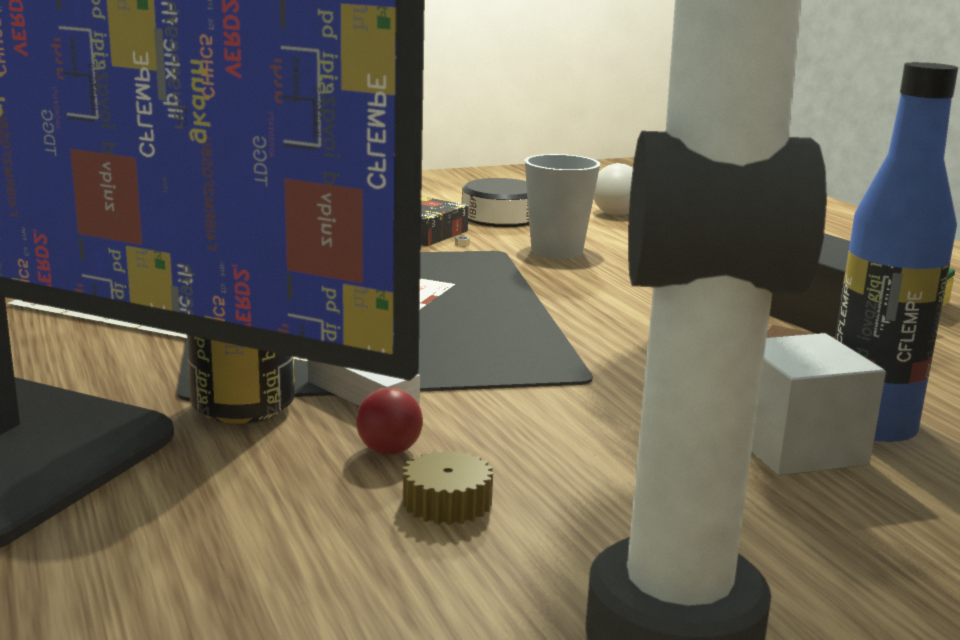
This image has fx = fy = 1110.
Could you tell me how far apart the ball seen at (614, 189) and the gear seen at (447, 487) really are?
The ball seen at (614, 189) and the gear seen at (447, 487) sit about 659 millimeters from each other.

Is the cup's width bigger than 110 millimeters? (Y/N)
N.

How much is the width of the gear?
The estimated width of the gear is 48 millimeters.

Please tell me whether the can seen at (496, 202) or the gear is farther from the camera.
In terms of distance to the camera, between the can seen at (496, 202) and the gear the larger belongs to the can.

